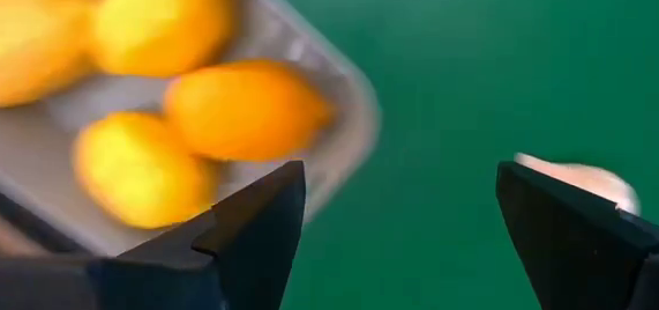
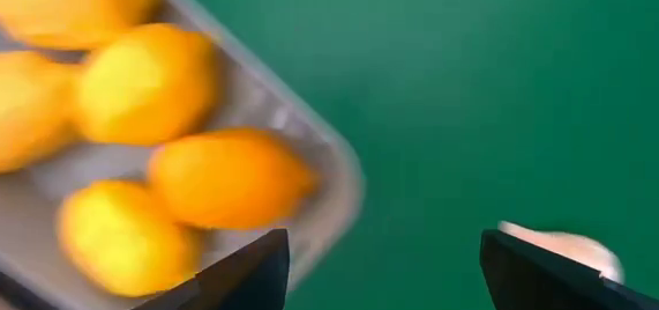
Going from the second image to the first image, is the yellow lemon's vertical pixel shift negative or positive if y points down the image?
negative

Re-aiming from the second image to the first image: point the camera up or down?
down

